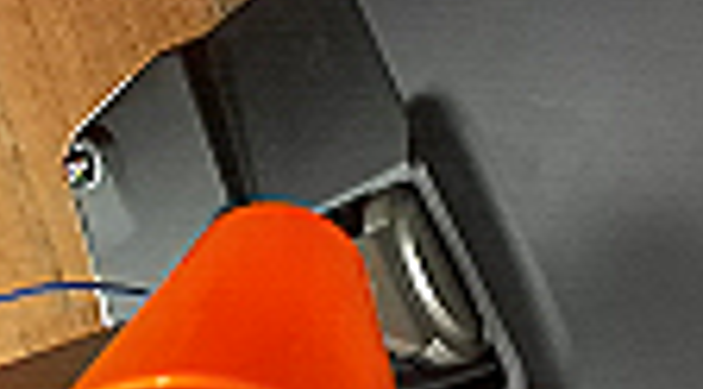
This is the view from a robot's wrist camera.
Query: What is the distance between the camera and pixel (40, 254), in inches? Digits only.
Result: 43.6
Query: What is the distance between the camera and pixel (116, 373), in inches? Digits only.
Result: 3.8
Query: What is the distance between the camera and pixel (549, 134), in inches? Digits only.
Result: 15.2
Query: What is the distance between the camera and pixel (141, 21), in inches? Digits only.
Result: 35.7
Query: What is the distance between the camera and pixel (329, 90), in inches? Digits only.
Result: 19.7
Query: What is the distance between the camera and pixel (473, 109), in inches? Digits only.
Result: 16.0
